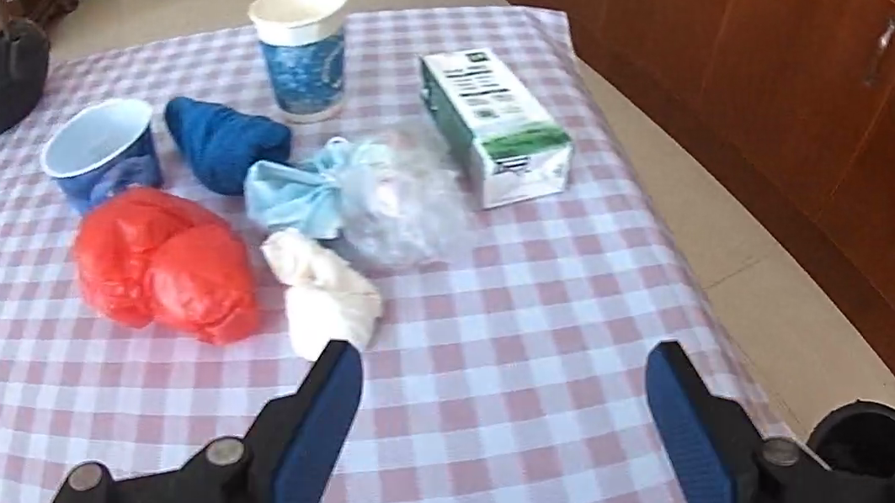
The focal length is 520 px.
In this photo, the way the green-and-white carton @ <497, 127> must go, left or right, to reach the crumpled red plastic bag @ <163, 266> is left.
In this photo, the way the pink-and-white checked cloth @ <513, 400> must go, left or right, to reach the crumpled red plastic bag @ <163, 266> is left.
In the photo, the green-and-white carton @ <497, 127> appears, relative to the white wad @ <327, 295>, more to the right.
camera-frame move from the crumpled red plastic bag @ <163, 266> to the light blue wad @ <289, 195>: 4.1cm right, 3.3cm up and 5.7cm forward
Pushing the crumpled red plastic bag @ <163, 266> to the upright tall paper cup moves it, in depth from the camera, farther
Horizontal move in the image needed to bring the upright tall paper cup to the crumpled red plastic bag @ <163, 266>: left.
